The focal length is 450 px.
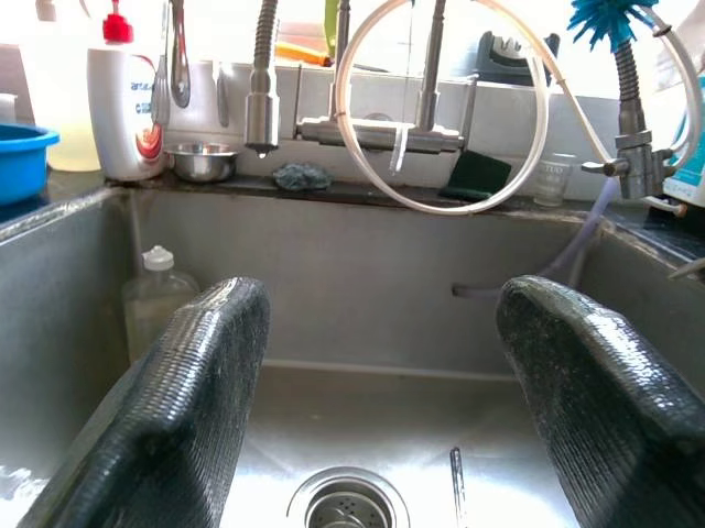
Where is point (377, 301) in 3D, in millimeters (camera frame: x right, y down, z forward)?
(25, 45, 538)

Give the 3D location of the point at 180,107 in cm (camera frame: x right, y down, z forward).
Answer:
(-20.3, -18.2, 49.8)

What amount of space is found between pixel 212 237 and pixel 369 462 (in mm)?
303

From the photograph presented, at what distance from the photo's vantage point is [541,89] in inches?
19.66

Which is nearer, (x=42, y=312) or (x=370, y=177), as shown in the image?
(x=42, y=312)

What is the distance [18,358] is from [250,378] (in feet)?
1.150

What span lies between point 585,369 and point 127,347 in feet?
1.722

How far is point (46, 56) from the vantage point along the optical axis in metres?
0.456

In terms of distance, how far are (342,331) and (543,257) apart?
0.259 m

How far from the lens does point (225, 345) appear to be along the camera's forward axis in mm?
70

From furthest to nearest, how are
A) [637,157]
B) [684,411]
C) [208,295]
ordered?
1. [637,157]
2. [208,295]
3. [684,411]

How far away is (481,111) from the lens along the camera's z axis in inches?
19.93

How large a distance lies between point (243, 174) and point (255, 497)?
0.351 m

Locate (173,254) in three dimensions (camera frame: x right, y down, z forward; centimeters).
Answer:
(-21.8, -1.3, 51.8)

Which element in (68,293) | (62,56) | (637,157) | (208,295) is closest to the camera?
(208,295)

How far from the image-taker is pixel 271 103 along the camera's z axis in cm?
30.4

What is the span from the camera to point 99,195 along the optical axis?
0.439m

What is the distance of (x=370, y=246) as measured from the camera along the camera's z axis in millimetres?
513

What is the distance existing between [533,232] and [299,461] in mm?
359

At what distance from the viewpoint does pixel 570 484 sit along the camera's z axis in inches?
2.87

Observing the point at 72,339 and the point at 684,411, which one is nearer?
the point at 684,411

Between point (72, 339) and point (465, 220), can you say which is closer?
point (72, 339)

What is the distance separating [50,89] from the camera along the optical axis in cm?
46.5
